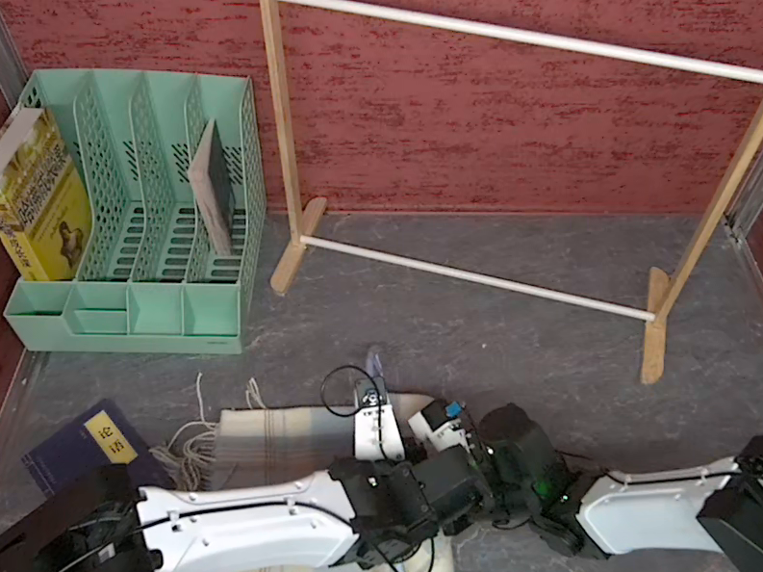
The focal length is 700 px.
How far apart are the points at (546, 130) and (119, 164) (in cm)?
71.5
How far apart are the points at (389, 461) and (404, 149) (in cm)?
59.7
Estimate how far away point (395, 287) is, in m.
1.137
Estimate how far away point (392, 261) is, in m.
1.144
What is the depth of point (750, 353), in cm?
106.0
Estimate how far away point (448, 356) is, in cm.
105.2
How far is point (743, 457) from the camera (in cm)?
52.9
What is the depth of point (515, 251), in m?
1.188
